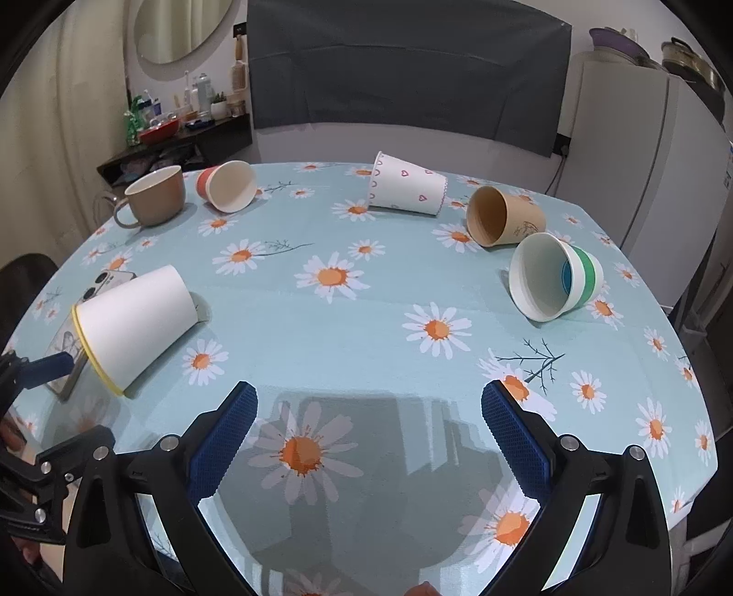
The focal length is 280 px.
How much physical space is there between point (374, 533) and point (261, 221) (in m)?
0.336

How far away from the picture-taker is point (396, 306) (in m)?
0.229

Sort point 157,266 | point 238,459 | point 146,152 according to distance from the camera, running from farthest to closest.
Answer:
1. point 146,152
2. point 157,266
3. point 238,459

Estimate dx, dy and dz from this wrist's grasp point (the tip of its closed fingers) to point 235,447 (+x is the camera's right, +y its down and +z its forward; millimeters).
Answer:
(-49, 16, -43)

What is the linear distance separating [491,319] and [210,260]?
28.2 centimetres

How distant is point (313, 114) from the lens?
844mm

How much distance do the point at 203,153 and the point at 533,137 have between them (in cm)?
114.8

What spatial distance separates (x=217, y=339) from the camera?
19.6 cm

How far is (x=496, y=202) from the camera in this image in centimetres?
29.2

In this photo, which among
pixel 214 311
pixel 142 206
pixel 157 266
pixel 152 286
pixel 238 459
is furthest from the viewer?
pixel 142 206

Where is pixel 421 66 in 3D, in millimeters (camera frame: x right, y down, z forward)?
(187, -794, 674)

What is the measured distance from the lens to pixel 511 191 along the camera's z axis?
45.7cm

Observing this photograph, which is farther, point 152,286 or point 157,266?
point 157,266

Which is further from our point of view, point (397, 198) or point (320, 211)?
point (320, 211)

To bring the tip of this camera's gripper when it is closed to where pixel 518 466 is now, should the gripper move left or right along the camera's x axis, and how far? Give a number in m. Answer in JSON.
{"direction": "right", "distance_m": 0.050}

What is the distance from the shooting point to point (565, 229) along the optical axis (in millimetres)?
369

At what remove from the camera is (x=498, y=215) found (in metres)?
0.309

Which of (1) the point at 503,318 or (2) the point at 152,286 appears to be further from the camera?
(1) the point at 503,318

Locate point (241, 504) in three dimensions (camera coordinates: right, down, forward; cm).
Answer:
(-6.9, 11.1, 11.6)

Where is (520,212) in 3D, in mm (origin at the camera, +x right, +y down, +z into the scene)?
(169, -101, 262)

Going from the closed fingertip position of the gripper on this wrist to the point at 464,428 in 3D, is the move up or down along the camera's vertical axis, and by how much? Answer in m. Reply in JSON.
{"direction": "down", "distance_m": 0.040}

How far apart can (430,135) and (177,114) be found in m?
1.025

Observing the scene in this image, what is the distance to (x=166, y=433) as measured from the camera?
138mm

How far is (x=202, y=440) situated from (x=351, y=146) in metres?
1.062

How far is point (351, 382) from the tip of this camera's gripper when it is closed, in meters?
0.052

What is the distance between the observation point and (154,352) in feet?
0.526

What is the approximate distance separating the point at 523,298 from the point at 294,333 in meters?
0.207
